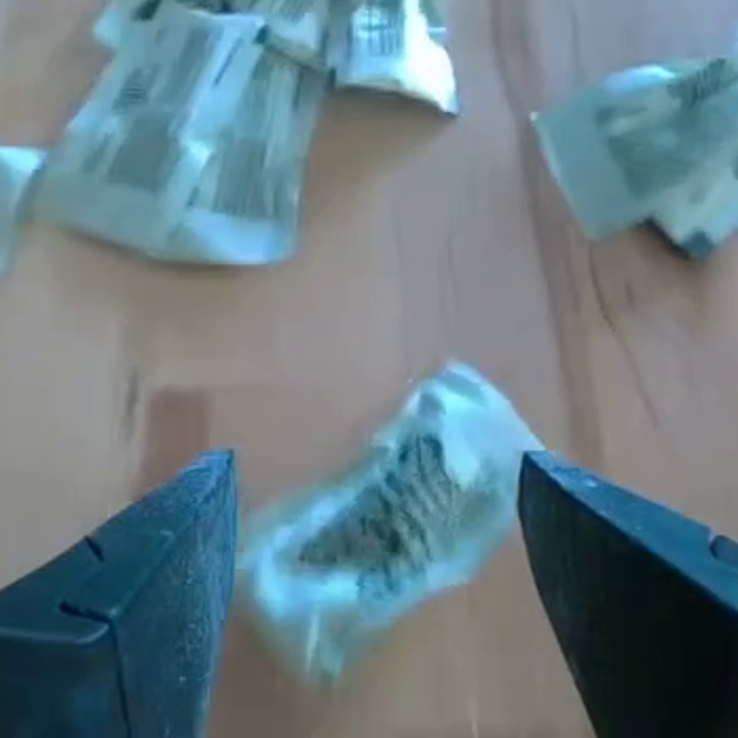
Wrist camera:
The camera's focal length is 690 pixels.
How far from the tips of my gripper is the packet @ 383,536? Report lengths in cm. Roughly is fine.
2cm

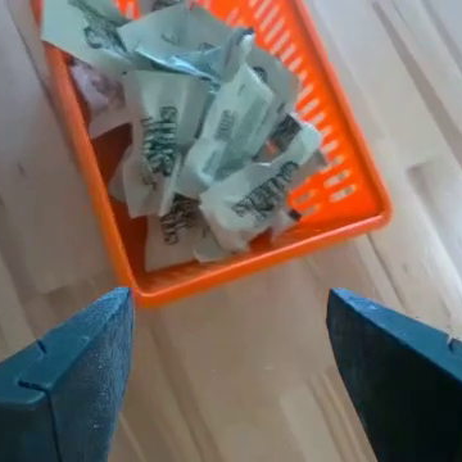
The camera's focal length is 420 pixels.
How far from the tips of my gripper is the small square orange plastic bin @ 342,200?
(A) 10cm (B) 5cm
A

